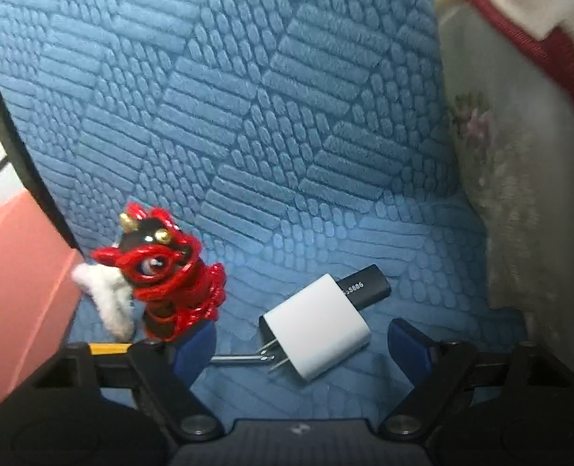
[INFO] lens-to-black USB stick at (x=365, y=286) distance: 21.2cm.
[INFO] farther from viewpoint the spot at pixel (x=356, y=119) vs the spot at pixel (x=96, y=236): The spot at pixel (x=96, y=236).
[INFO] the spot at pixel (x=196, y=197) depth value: 27.6cm.
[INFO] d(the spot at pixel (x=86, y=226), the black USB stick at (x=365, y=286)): 26.5cm.
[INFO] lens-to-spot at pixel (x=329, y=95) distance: 22.3cm.
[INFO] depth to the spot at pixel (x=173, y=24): 19.9cm.
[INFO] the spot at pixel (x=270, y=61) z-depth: 21.2cm.
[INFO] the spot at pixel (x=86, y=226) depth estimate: 30.2cm.
